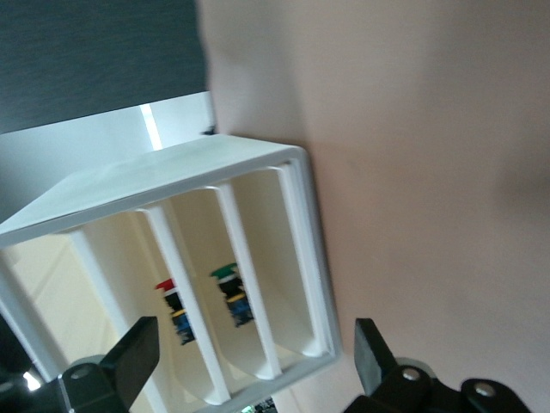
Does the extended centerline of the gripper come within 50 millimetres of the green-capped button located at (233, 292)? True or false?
False

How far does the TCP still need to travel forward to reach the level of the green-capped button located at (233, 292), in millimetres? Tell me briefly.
259 millimetres ahead.

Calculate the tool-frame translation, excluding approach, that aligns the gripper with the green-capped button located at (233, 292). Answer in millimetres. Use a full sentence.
It's 47 millimetres to the left and 66 millimetres down in the gripper's frame.

